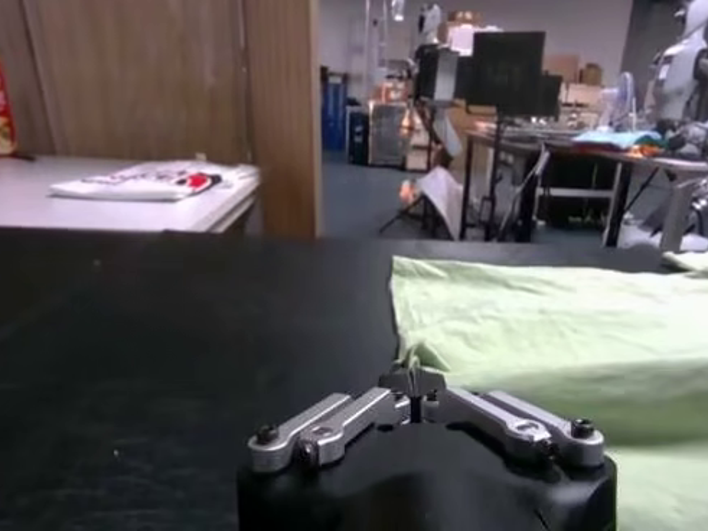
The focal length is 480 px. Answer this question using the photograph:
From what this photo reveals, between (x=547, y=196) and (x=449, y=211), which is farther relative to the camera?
(x=547, y=196)

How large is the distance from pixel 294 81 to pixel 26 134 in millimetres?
756

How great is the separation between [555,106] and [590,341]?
12.753 ft

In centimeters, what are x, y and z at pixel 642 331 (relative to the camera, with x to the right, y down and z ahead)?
(22.7, 5.2, 35.4)

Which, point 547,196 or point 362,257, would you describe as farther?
point 547,196

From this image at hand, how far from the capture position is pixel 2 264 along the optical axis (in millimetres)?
481

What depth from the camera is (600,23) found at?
646.6 centimetres

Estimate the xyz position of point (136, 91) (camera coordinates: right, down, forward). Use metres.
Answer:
(-0.557, -0.447, 1.260)

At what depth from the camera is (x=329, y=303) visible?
1.349ft

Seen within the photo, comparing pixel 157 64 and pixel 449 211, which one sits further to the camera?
pixel 449 211

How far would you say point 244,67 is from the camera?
50.49 inches

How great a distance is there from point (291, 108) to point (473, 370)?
2.857 ft

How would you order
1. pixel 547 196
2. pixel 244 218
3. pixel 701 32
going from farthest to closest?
pixel 547 196 → pixel 701 32 → pixel 244 218

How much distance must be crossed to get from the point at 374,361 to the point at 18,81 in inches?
51.85

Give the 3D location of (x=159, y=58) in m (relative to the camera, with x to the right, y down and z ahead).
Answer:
(-0.491, -0.525, 1.239)

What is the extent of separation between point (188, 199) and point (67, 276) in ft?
1.106

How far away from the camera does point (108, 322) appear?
371 mm

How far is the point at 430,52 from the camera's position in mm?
2833

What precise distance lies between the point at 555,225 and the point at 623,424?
3.786m

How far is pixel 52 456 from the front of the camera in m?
0.236

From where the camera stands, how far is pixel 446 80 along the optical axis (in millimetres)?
2831

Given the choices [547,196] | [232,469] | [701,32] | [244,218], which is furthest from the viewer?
[547,196]

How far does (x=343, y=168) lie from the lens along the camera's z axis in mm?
6077
